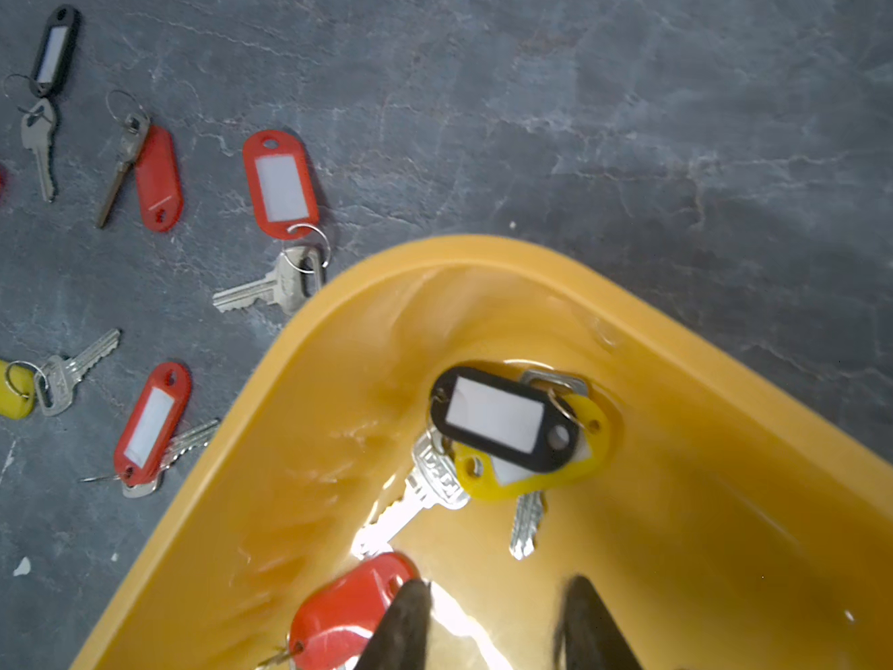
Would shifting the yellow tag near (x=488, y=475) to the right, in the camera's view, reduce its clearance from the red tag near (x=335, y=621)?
No.

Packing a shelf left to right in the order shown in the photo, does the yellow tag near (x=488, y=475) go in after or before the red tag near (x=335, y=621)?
After.

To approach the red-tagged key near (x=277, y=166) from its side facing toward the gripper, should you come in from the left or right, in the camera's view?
Right.

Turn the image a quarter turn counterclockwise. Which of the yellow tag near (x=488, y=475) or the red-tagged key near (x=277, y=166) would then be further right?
The yellow tag.

